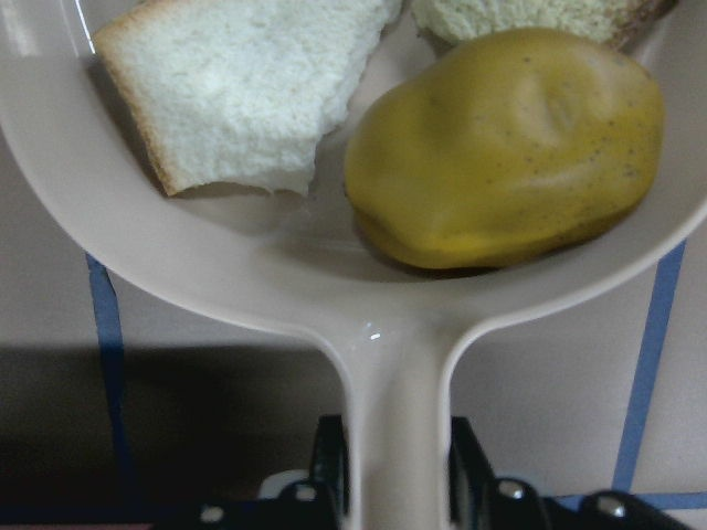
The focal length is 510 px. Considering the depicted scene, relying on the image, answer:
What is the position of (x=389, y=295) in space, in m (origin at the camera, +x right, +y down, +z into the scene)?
(0.011, 0.010, 0.173)

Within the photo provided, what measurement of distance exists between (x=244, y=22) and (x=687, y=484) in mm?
290

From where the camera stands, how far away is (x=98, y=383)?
0.742ft

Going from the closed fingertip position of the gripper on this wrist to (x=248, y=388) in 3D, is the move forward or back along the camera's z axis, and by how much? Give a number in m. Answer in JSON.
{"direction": "forward", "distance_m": 0.069}

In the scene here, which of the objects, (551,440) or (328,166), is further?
(551,440)

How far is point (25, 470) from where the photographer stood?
0.24 meters

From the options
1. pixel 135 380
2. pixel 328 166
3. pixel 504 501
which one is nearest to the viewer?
pixel 504 501

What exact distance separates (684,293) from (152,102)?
0.23m

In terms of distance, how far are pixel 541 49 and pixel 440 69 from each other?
28 millimetres

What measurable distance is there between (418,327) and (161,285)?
0.07 metres

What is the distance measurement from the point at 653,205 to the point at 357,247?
0.10 metres

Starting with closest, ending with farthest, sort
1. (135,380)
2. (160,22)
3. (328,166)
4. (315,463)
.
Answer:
(315,463)
(160,22)
(328,166)
(135,380)

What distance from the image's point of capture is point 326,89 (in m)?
0.17

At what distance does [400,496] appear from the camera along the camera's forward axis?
13.6 cm

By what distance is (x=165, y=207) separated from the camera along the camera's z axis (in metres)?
0.18

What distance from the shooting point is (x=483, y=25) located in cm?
16.3

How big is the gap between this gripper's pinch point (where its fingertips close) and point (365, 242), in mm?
78

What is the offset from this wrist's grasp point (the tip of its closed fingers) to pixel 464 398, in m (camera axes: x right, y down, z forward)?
(0.038, 0.003, 0.076)

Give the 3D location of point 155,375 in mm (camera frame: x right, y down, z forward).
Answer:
(-88, 49, 226)

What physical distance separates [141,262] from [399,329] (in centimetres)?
7.8

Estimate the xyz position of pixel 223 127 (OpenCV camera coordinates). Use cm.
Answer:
(-4.5, -4.7, 17.6)

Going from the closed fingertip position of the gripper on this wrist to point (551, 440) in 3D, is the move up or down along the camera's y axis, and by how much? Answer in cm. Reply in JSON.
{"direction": "down", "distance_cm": 2.6}

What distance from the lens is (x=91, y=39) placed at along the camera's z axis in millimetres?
178

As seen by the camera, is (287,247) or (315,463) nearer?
(315,463)

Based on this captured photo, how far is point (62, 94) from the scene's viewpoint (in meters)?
0.17

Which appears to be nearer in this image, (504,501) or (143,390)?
(504,501)

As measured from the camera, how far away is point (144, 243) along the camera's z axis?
0.516ft
